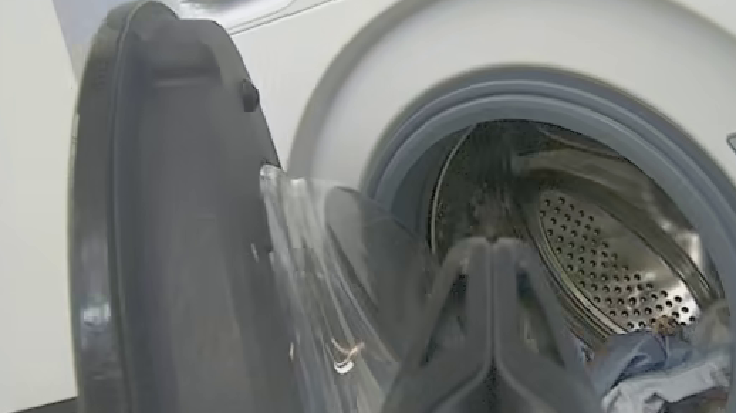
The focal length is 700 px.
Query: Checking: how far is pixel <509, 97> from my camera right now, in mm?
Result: 416 millimeters.
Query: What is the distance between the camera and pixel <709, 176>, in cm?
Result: 35.4 centimeters.
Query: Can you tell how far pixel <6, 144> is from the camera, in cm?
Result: 145.3 centimeters.
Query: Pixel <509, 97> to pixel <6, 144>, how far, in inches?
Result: 51.3 inches.
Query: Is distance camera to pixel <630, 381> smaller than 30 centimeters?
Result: Nope.
